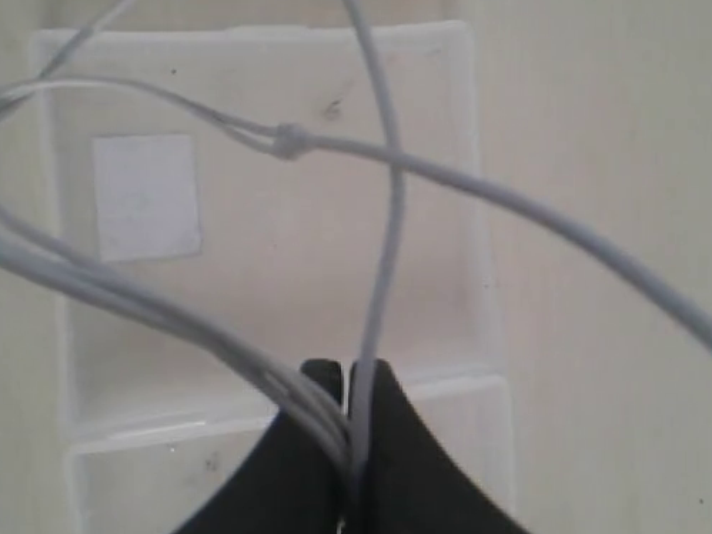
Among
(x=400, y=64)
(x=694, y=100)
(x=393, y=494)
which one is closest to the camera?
(x=393, y=494)

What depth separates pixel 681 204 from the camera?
0.219 metres

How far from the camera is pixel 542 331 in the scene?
0.207 meters

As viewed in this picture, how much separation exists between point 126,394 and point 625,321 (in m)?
0.143

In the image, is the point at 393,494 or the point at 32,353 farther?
the point at 32,353

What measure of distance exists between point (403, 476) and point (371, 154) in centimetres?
12.2

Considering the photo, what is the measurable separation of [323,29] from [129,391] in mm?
107

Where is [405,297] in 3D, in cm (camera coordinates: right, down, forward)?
(1.4, 0.8, 19.5)

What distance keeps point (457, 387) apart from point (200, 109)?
0.337 ft

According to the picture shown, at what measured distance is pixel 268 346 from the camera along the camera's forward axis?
18.6cm

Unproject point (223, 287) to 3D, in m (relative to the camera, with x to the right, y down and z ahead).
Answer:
(-0.035, 0.005, 0.183)

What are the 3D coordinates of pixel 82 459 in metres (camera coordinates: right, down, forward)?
(-0.067, 0.047, 0.176)

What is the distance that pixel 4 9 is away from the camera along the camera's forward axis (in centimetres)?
16.9

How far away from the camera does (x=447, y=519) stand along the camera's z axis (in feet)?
0.245

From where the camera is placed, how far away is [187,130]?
180 mm

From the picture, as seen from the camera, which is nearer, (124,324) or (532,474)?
(124,324)

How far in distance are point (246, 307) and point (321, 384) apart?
0.271 feet

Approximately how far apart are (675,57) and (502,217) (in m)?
0.078

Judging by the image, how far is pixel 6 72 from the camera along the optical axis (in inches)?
6.68

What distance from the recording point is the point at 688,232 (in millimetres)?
220

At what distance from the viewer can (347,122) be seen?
19.0 cm

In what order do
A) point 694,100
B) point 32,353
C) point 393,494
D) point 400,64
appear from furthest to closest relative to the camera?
point 694,100, point 400,64, point 32,353, point 393,494

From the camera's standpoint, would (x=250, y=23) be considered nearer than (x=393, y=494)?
No
